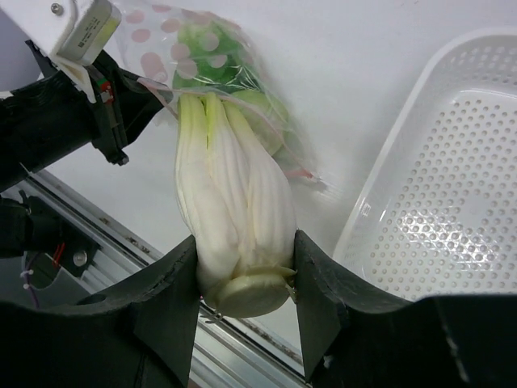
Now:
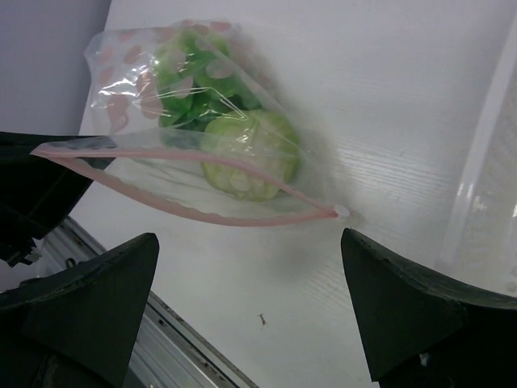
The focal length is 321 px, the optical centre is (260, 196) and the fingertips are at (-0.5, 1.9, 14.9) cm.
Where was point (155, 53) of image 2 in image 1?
[193, 31]
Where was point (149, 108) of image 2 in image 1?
[184, 70]
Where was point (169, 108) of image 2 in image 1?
[203, 73]
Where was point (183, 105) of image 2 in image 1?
[217, 73]
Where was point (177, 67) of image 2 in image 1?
[211, 46]
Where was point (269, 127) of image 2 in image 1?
[277, 109]
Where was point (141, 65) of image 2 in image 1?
[179, 36]
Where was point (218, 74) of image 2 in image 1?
[245, 60]
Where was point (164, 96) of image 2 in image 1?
[200, 63]
